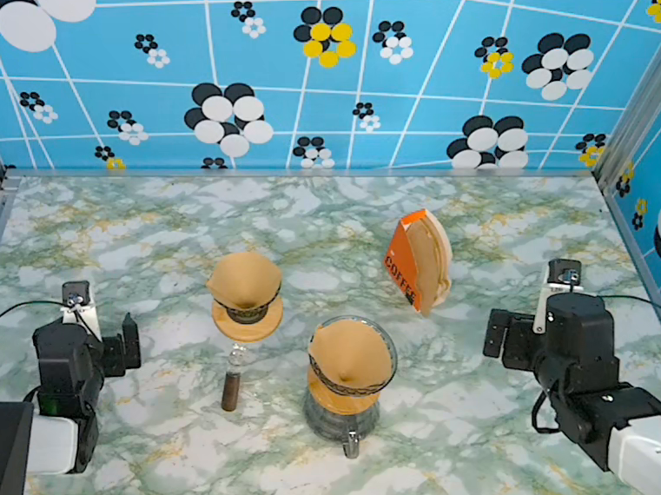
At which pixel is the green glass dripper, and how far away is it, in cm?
(240, 315), 89.8 cm
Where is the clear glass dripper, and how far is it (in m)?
(353, 355), 0.829 m
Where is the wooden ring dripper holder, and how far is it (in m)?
(260, 331), 0.880 m
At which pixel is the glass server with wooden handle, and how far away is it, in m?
(231, 384), 0.878 m
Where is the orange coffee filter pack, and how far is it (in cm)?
(419, 249), 102.3 cm
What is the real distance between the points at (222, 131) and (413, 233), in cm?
40.8
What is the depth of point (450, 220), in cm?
115.4
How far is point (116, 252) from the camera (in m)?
1.119
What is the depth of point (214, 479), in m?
0.870
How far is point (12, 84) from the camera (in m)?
1.118
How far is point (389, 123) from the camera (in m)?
1.189
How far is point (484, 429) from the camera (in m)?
0.914
